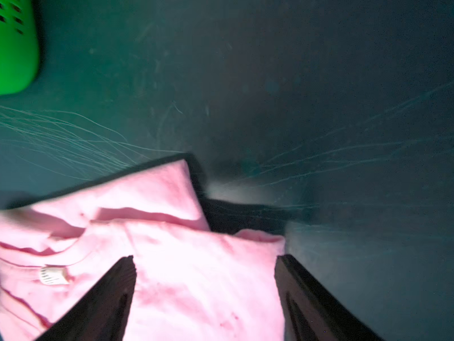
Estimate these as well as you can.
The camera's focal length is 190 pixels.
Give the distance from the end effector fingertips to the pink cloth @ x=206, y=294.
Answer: 46 millimetres
